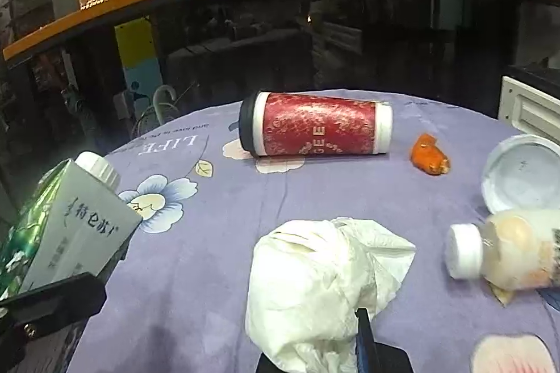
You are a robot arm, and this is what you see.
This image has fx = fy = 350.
- checking depth order, the carton at x=65, y=234 or the red cup at x=317, y=126 nearer the camera?
- the carton
- How far should the jaws open to grab the red cup at x=317, y=126? Roughly is fine.
- 77 mm
- Tell me which of the crumpled white tissue at x=321, y=285 and the orange peel at x=430, y=154 sits nearer to the lens.
- the crumpled white tissue
- ok so the white lid at x=530, y=174 and the small bottle at x=530, y=251, which one is further away from the camera in this shot
- the white lid
